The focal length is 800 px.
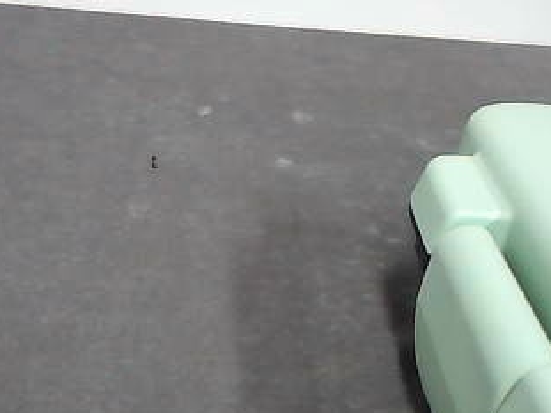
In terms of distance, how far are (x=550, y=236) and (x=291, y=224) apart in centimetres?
17.2

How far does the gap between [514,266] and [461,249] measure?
1.8 cm

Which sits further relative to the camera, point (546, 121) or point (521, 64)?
point (521, 64)

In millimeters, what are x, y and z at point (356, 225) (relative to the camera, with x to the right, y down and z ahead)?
(42, 10, 416)

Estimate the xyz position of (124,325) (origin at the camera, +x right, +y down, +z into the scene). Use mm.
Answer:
(-61, 48, 324)

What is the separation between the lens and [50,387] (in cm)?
28.8

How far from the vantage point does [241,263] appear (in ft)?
1.227

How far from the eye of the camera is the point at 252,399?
0.966 ft

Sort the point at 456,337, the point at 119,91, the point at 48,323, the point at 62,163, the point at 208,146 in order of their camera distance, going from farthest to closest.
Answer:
the point at 119,91
the point at 208,146
the point at 62,163
the point at 48,323
the point at 456,337

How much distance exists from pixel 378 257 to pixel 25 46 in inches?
13.38

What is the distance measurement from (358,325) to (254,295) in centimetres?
4.8

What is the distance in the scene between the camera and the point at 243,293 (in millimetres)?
354

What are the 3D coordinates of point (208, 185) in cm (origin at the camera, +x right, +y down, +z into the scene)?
(-3.7, -1.1, 43.8)

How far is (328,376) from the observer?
310 millimetres

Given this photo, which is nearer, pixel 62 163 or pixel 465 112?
pixel 62 163

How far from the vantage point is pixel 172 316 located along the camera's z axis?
13.09 inches

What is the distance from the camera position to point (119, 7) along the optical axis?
68.1 cm

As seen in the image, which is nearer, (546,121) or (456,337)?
(456,337)

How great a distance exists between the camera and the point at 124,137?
0.478 metres

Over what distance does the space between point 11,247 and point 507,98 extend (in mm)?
390

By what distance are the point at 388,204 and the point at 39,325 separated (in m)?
0.205

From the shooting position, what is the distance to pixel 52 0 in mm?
674

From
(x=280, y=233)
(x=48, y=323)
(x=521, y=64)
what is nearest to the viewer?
(x=48, y=323)
